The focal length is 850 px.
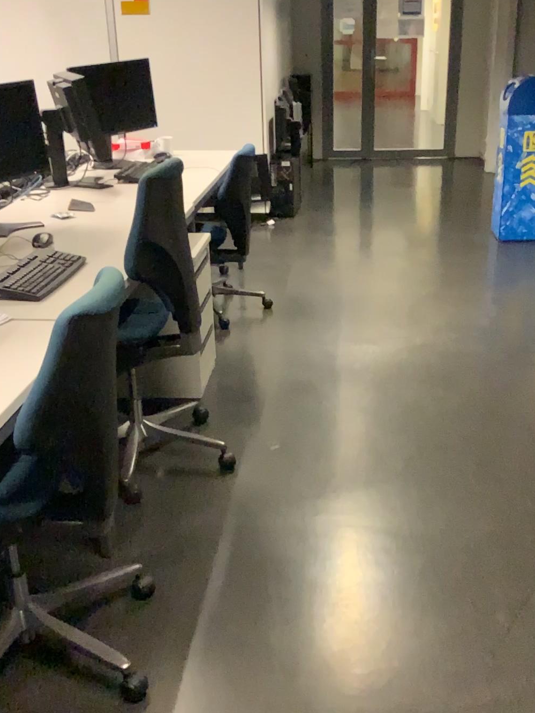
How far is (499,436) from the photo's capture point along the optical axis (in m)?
3.18

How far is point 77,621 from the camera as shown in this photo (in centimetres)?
226

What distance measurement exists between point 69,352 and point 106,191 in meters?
2.26

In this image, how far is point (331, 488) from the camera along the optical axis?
9.40ft

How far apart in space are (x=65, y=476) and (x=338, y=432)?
1.52m

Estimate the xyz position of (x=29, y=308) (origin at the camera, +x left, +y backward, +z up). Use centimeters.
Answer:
(66, -240, 13)

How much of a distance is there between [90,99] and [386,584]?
9.61ft

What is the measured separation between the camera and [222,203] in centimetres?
455

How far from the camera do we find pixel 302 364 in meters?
3.90

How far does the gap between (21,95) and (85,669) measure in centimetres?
221

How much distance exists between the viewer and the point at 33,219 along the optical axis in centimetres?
343

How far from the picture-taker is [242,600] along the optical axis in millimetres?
2329

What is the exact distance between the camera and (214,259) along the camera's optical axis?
4508 millimetres

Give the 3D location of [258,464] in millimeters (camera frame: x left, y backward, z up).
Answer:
(31, -3047, -388)

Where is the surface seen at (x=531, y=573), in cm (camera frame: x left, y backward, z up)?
(-75, -237, -62)

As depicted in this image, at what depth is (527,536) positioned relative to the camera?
2.55m

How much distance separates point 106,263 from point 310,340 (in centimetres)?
151
